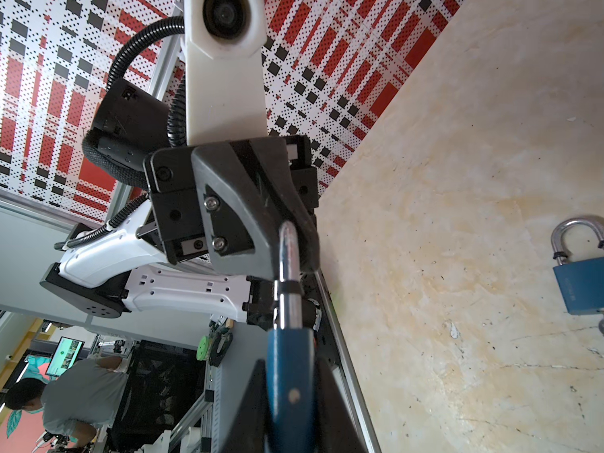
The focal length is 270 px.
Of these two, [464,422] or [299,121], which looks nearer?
[464,422]

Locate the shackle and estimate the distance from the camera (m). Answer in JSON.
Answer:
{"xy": [288, 259], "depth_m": 0.086}

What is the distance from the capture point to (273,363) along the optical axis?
74 mm

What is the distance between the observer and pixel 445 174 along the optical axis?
40.9cm

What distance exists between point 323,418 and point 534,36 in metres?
0.51

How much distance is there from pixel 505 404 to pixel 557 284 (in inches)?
4.50

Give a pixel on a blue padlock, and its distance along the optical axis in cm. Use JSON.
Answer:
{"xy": [288, 375], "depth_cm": 7.1}

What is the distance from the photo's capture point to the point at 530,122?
338 mm

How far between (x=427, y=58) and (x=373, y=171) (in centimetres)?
22.5

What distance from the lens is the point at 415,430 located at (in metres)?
0.32

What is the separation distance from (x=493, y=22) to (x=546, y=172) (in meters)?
0.28

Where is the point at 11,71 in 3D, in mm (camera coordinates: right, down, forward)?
(-540, -270, 464)

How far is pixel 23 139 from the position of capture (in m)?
0.53

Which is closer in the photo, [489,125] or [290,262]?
[290,262]

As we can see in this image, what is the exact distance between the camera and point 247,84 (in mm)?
146

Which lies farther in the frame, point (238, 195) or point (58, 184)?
point (58, 184)

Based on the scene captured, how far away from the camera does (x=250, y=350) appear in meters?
0.69

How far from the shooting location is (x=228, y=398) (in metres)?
0.69

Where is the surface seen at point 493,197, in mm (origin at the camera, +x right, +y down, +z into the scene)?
(229, -33, 341)
